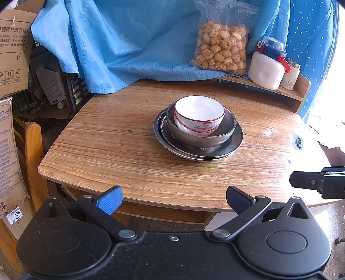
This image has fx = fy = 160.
- Find the distance between the point at (190, 204) and the camera.
Options: 0.227 meters | 0.111 meters | 0.464 meters
- 0.227 meters
- Depth of the white bowl at (199, 112) from the viewer?
Options: 0.269 meters | 0.423 meters
- 0.269 meters
- Compare the point at (193, 155) with the point at (224, 29): which one is closer to the camera?
Options: the point at (193, 155) | the point at (224, 29)
- the point at (193, 155)
